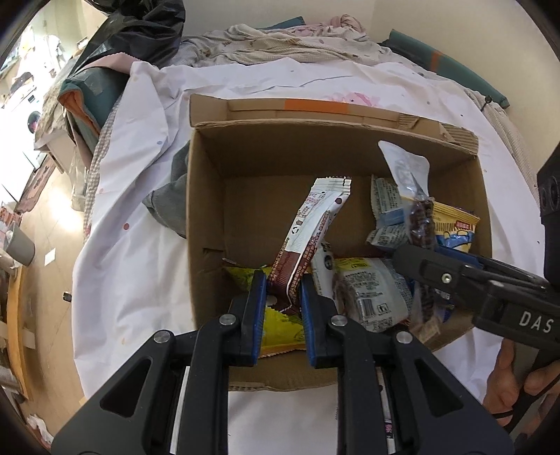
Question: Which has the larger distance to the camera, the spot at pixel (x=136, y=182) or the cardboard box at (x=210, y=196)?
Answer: The spot at pixel (x=136, y=182).

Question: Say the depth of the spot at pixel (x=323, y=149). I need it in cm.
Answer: 17.4 cm.

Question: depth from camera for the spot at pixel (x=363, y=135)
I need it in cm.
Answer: 15.0 cm.

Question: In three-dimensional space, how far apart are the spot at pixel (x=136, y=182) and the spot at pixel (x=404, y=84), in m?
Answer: 0.772 m.

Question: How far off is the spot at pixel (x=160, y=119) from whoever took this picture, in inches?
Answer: 13.2 in.

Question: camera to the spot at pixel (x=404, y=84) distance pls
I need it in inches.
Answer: 19.9 in.

